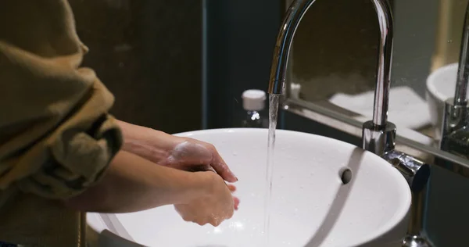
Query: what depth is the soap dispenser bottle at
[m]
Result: 1.43 m
